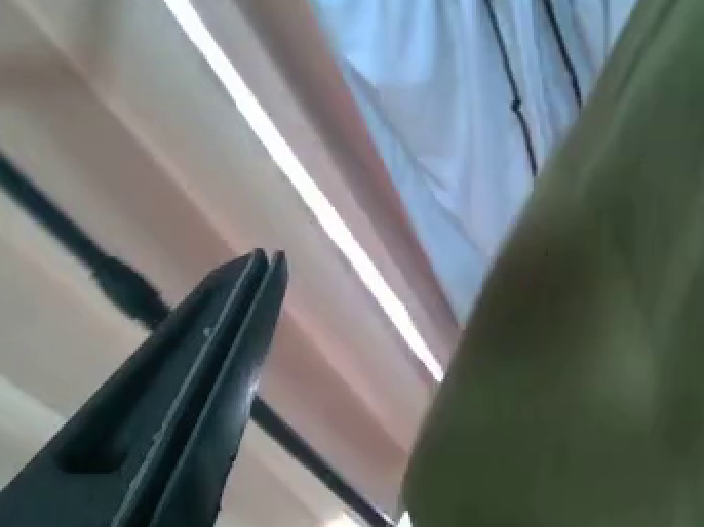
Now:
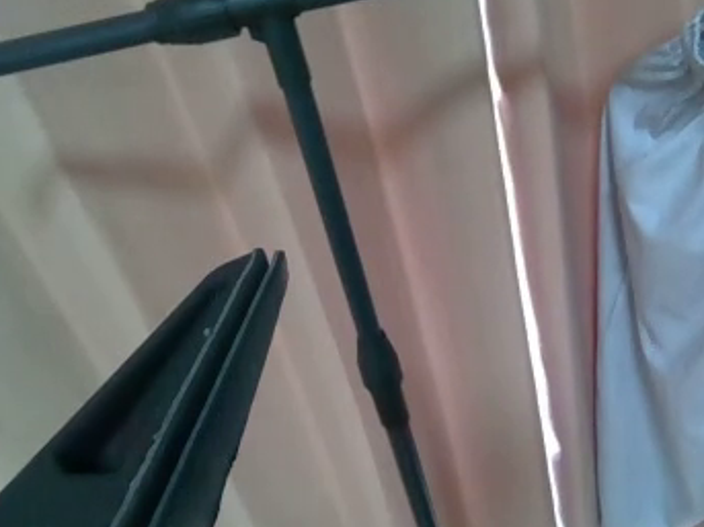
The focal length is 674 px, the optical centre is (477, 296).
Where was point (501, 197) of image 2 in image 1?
[254, 84]
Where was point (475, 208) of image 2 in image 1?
[232, 102]
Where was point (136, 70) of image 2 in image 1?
out of view
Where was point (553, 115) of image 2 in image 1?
out of view
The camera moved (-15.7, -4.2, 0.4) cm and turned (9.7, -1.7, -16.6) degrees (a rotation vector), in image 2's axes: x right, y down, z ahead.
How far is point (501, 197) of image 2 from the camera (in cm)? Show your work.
Same point in image 1: (254, 84)
Lens distortion: small
With the camera's turn undone = (254, 84) rotated by (-9.7, 1.7, 16.6) degrees = (335, 155)
Disparity in x = 335 - 501 = -166 px
Pixels from centre = 335 - 477 = -142 px
Depth = (focal length * move right - pixels from centre * move ahead) / disparity = (674 * (-15.7) - (-142) * 0.4) / (-166) = (-10581.8 - (-56.8)) / (-166) = -10525 / (-166) = 63.4 cm
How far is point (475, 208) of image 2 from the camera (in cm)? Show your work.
Same point in image 1: (232, 102)
Lens distortion: small
With the camera's turn undone = (232, 102) rotated by (-9.7, 1.7, 16.6) degrees = (310, 165)
Disparity in x = 310 - 475 = -165 px
Pixels from centre = 310 - 477 = -167 px
Depth = (focal length * move right - pixels from centre * move ahead) / disparity = (674 * (-15.7) - (-167) * 0.4) / (-165) = (-10581.8 - (-66.8)) / (-165) = -10515 / (-165) = 63.7 cm
